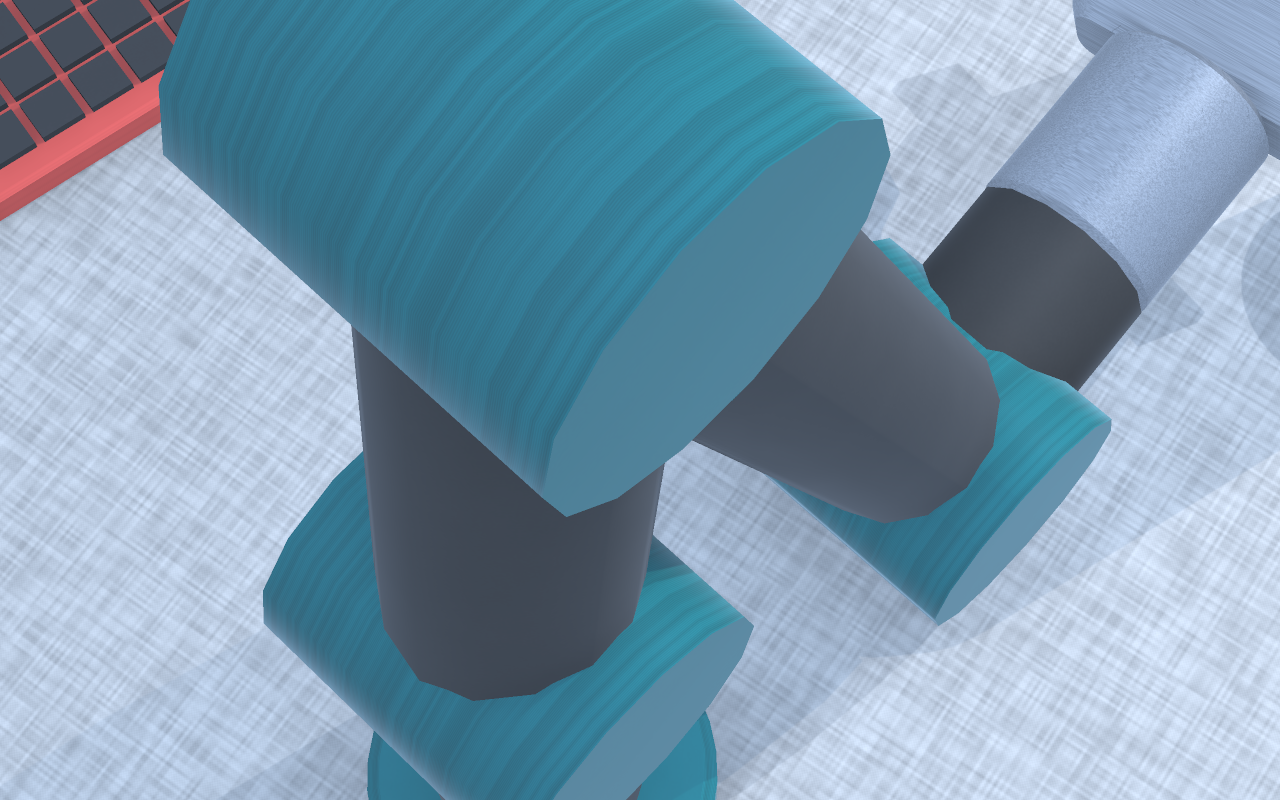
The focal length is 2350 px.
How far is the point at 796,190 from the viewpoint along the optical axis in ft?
1.128

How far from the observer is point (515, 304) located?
1.086ft

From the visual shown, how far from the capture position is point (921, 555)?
25.82 inches

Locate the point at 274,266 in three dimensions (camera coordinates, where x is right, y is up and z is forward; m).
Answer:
(-0.122, 0.045, 0.783)

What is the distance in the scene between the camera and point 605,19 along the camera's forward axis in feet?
1.106

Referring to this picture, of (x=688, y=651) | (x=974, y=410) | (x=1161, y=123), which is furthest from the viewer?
(x=1161, y=123)

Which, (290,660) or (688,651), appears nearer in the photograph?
(688,651)

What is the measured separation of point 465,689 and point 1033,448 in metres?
0.208

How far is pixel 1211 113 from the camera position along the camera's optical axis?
0.682m

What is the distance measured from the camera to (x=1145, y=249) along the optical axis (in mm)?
679

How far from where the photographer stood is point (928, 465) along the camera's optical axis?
0.593 meters

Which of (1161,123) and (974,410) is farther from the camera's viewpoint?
(1161,123)

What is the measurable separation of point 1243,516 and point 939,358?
0.224m

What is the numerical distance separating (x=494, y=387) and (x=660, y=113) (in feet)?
0.151

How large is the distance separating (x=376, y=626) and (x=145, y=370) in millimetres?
278

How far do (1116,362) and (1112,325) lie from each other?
86mm

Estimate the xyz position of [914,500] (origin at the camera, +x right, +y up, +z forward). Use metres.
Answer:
(0.073, -0.027, 0.622)

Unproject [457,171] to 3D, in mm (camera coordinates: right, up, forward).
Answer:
(-26, 32, 333)

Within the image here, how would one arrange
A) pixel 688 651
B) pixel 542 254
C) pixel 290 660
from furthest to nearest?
pixel 290 660
pixel 688 651
pixel 542 254

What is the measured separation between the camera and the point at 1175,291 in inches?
30.50

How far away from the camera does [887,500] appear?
2.000ft

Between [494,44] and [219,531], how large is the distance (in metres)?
0.439

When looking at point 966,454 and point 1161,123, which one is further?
point 1161,123
